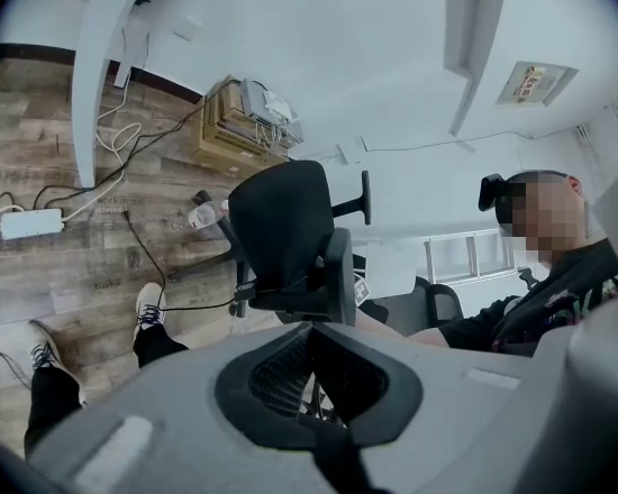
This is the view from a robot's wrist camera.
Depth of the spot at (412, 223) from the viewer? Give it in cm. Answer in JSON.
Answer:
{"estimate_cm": 129.4}
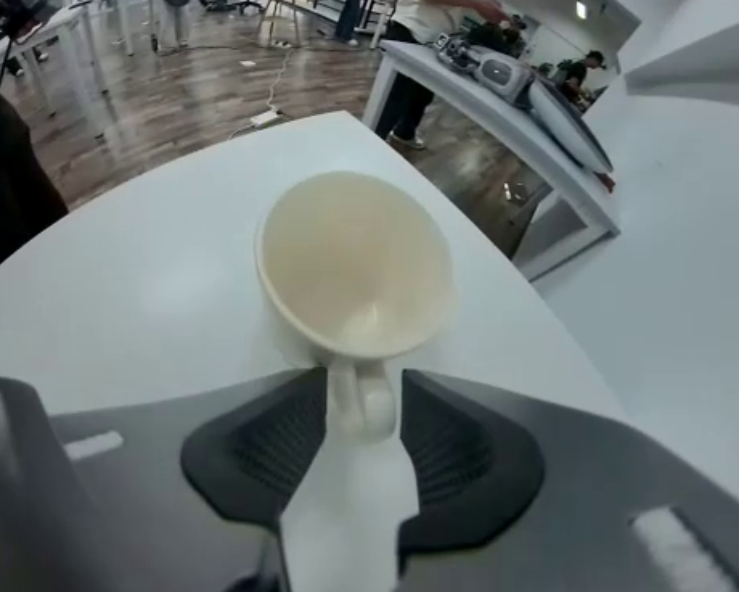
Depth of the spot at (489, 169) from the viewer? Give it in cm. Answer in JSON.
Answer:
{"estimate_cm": 173.3}
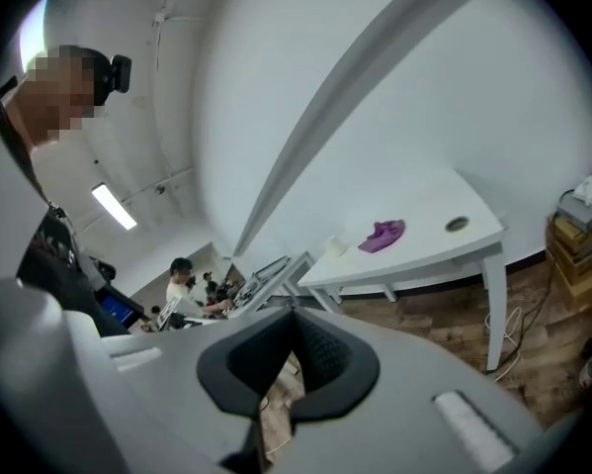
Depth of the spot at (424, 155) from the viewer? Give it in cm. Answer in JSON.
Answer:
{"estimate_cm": 52.6}
